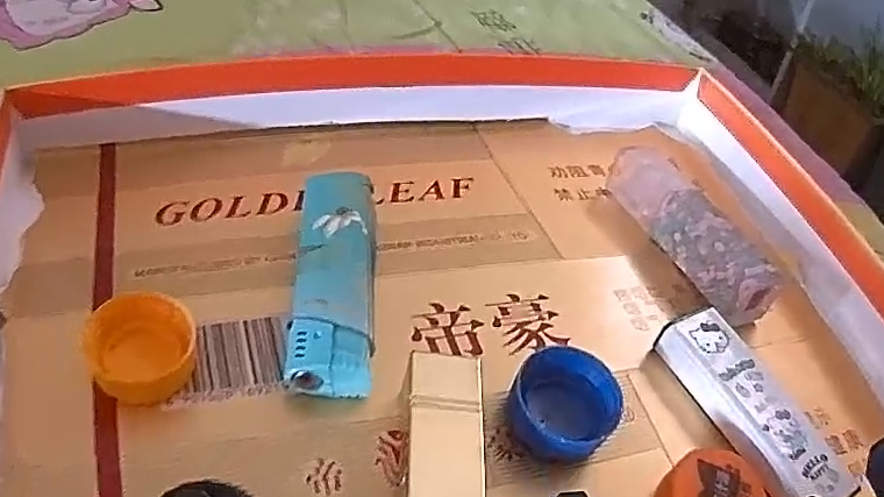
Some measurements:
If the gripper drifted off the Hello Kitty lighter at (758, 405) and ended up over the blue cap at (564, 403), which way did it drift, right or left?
Left
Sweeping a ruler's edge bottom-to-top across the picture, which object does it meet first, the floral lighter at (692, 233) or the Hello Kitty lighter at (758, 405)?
The Hello Kitty lighter
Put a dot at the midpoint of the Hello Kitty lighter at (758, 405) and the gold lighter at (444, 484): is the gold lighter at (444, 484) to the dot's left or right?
Left
